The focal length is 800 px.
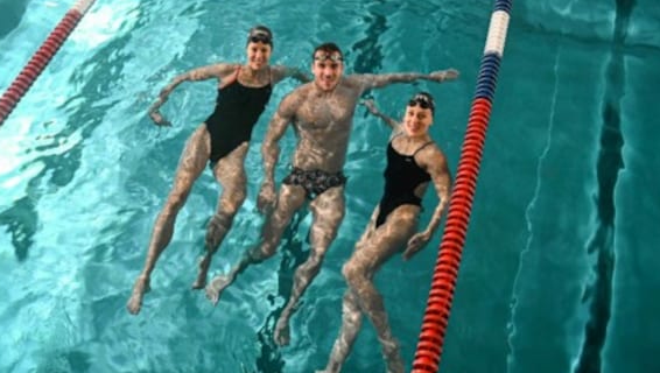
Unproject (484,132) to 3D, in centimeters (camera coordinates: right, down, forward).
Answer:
(83, -29, 427)

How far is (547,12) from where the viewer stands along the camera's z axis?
574 centimetres

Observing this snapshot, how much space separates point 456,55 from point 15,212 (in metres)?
2.91

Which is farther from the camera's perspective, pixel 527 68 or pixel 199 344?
pixel 527 68

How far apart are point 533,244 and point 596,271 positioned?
0.36m

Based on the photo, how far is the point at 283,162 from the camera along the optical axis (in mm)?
4605

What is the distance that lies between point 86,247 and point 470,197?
206cm

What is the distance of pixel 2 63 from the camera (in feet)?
17.9

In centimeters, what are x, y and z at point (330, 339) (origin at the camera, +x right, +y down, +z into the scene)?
(0, 74, 388)

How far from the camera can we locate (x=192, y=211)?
4485 millimetres

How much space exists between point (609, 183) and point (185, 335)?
261cm

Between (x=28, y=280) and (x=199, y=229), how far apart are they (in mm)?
924

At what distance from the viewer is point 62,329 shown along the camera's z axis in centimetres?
400

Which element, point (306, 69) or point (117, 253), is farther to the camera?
point (306, 69)

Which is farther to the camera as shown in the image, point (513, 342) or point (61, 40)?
point (61, 40)

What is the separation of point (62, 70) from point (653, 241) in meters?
3.88

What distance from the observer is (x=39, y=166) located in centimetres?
481

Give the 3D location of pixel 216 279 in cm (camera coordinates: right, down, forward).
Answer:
(-56, 45, 396)

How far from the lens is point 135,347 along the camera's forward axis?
12.8ft

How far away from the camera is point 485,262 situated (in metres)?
4.27

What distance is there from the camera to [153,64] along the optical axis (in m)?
5.28
